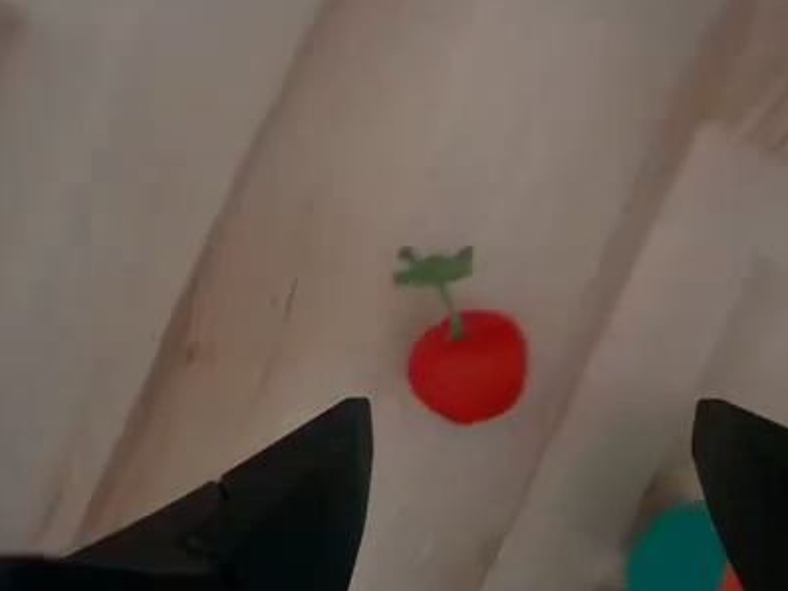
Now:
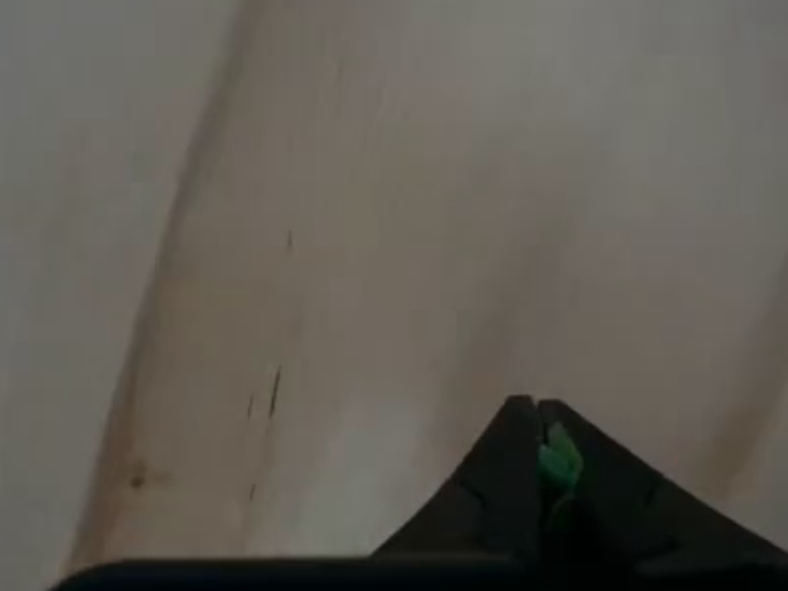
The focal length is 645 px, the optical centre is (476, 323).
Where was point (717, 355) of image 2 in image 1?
[571, 298]
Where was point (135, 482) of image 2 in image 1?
[189, 358]
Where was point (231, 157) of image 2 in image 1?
[280, 146]
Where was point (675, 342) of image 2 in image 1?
[546, 287]
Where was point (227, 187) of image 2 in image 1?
[275, 165]
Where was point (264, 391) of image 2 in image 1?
[284, 299]
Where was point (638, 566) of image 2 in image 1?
on the gripper
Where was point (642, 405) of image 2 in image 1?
[525, 326]
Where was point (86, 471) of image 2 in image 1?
[154, 346]
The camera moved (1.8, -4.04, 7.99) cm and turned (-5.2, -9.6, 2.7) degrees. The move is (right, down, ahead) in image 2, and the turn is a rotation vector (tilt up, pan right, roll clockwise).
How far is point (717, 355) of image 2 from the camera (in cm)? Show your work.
Match in image 1: (571, 298)
Lens distortion: small
Corrected for the turn = (571, 298) rotated by (5.2, 9.6, -2.7) degrees = (684, 229)
Shift in y = 229 - 355 = -126 px
Pixels from centre = 229 - 323 = -94 px
Depth = (focal length * move down - pixels from centre * move ahead) / shift = (645 * (-4.04) - (-94) * 7.99) / (-126) = (-2605.8 - (-751.06)) / (-126) = -1854.74 / (-126) = 14.7 cm
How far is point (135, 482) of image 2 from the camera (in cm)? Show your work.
Match in image 1: (189, 358)
Lens distortion: small
Corrected for the turn = (189, 358) rotated by (5.2, 9.6, -2.7) degrees = (311, 309)
Shift in x = 311 - 135 = 176 px
Pixels from centre = 311 - 476 = -165 px
Depth = (focal length * move right - pixels from centre * move ahead) / shift = (645 * 1.8 - (-165) * 7.99) / 176 = (1161 - (-1318.35)) / 176 = 2479.35 / 176 = 14.1 cm
